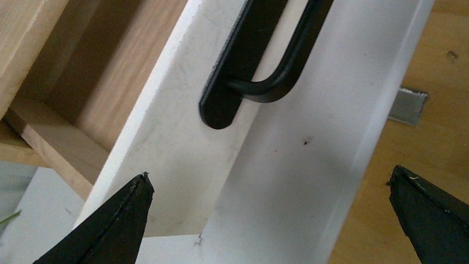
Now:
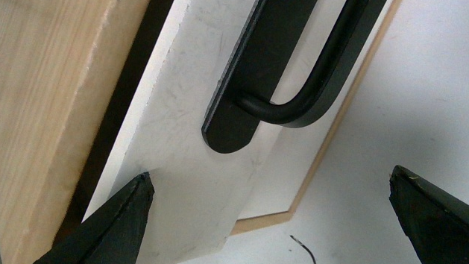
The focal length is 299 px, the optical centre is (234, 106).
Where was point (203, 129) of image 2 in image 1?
moved
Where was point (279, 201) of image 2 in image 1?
hidden
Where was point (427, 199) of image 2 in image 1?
on the gripper
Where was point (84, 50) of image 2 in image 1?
[32, 14]
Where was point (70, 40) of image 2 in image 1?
[23, 12]
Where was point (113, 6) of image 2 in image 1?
out of view
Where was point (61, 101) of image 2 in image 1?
[13, 42]
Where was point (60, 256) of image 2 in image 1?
on the gripper
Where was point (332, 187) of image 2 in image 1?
hidden
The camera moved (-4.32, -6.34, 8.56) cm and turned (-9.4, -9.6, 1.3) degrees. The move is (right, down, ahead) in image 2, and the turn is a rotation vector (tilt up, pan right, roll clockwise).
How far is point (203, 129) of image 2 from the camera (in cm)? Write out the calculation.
Match in image 1: it moved, so can't triangulate
Estimated depth ~ 10.7 cm
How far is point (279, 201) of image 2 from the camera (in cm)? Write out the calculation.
Match in image 1: hidden, so can't triangulate
Estimated depth ~ 23.3 cm
